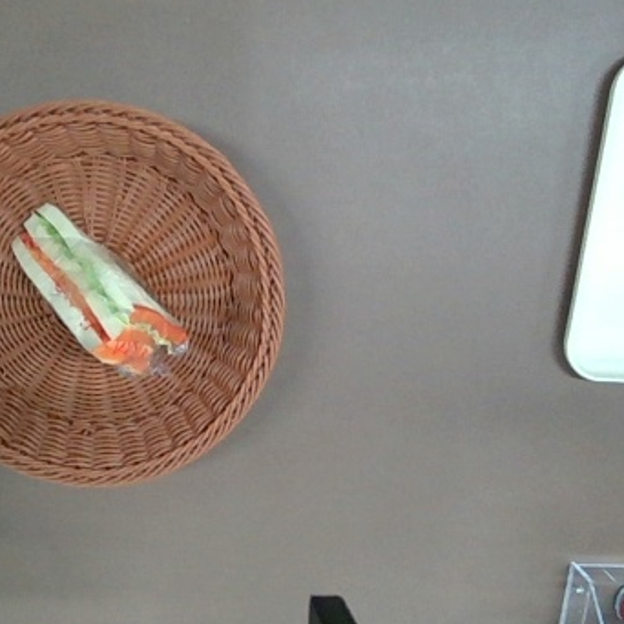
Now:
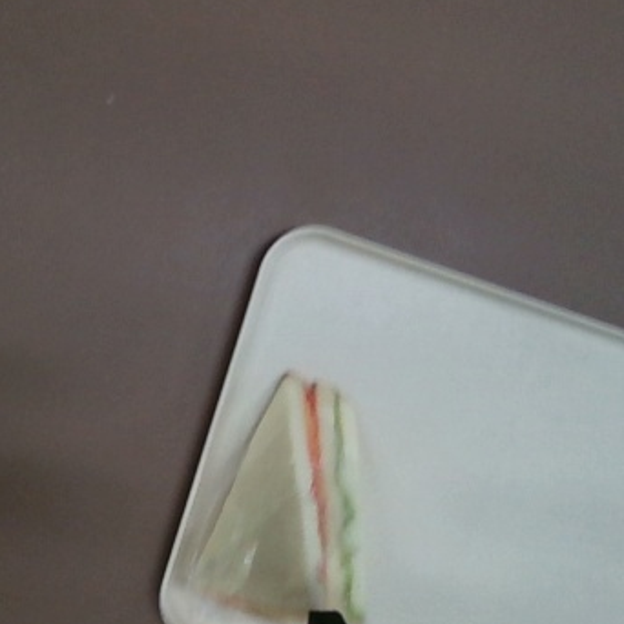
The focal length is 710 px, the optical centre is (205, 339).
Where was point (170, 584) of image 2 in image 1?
[571, 341]
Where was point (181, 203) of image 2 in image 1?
[542, 56]
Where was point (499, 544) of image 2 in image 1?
out of view
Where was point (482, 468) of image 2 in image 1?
out of view
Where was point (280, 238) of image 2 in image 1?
out of view
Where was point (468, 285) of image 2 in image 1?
out of view
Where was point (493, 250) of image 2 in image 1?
out of view
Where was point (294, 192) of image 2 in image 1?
out of view
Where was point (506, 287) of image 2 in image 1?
out of view
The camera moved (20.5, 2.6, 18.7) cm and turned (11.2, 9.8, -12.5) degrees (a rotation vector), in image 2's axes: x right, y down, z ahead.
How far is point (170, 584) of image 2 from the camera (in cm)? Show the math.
In image 1: (571, 341)
Lens distortion: small
Corrected for the turn = (571, 341) rotated by (-11.2, -9.8, 12.5) degrees = (414, 540)
Disparity in x = 414 - 170 = 244 px
Pixels from centre = 414 - 205 = 209 px
Depth = (focal length * move right - pixels from centre * move ahead) / disparity = (710 * 20.5 - 209 * 18.7) / 244 = (14555 - 3908.3) / 244 = 10646.7 / 244 = 43.6 cm
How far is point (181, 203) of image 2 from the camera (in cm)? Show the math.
In image 1: (542, 56)
Lens distortion: small
Corrected for the turn = (542, 56) rotated by (-11.2, -9.8, 12.5) degrees = (425, 276)
Disparity in x = 425 - 181 = 244 px
Pixels from centre = 425 - 205 = 220 px
Depth = (focal length * move right - pixels from centre * move ahead) / disparity = (710 * 20.5 - 220 * 18.7) / 244 = (14555 - 4114) / 244 = 10441 / 244 = 42.8 cm
